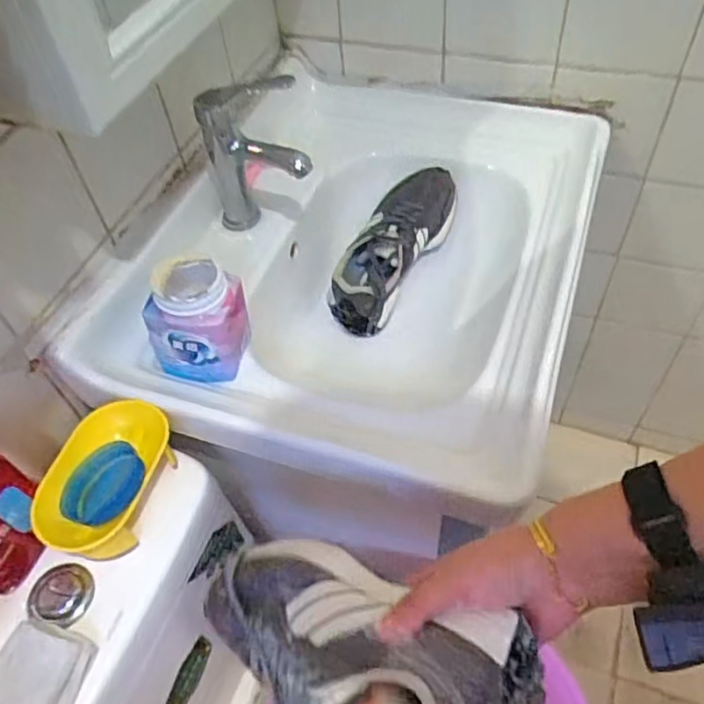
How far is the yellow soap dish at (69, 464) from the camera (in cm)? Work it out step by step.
Edges: (147, 402), (69, 554)
Physical size parallel to the image plane ≈ 16.1 cm
Apparent size = sqrt((147 - 69)^2 + (554 - 402)^2) = 171 px
Focal length ≈ 620 px
Distance = focal length * physical size / apparent size = 620 * 16.1 / 171 = 58.4 cm
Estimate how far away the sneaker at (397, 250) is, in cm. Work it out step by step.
Edges: (447, 170), (340, 324)
Physical size parallel to the image plane ≈ 26.3 cm
Apparent size = sqrt((447 - 340)^2 + (324 - 170)^2) = 188 px
Distance = focal length * physical size / apparent size = 620 * 26.3 / 188 = 86.7 cm
